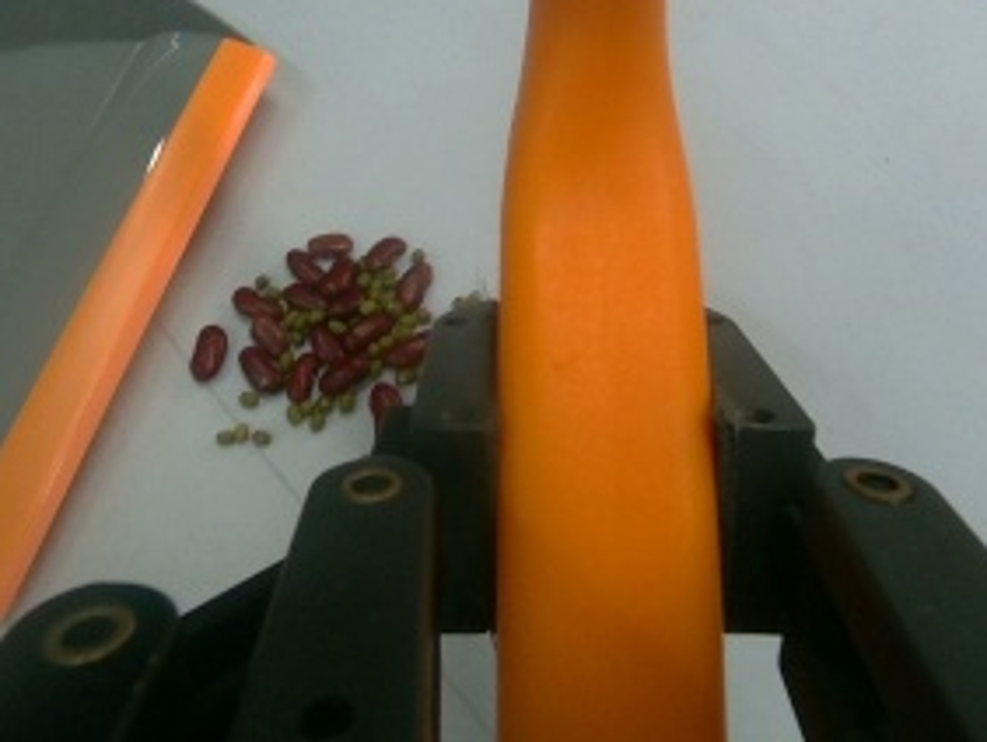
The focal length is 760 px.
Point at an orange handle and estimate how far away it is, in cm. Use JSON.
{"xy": [610, 586], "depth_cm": 7.4}
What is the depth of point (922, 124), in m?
0.247
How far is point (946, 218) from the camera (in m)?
0.229
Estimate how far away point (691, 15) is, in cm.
27.0
